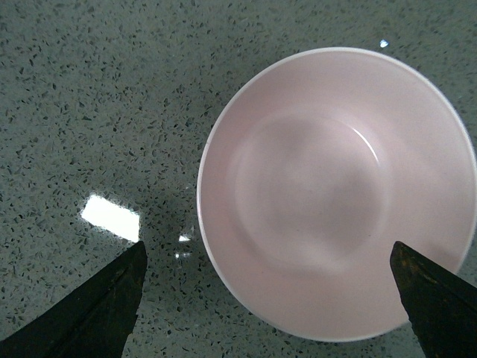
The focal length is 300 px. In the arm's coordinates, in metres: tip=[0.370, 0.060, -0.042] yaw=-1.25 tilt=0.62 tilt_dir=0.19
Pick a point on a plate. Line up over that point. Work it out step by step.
Plate: pixel (338, 156)
Going straight down, the gripper lands at: (243, 235)
Gap right in the image ≈ 0.052 m
Gap up in the image ≈ 0.044 m
Image right, in the arm's axes = (cos(yaw), sin(yaw)) = (cos(-1.25), sin(-1.25)) = (0.315, -0.949)
Image up, in the arm's axes = (-sin(yaw), cos(yaw)) = (0.949, 0.315)
Move = gap right × image right + gap up × image up = 0.052 × (0.315, -0.949) + 0.044 × (0.949, 0.315) = (0.058, -0.035) m
New position = tip + move = (0.370, 0.060) + (0.058, -0.035) = (0.428, 0.025) m
Distance to move = √(0.058² + (-0.035)²) = 0.068 m
Lined up already (within 0.02 m)? 0.068 ≥ 0.02, so no
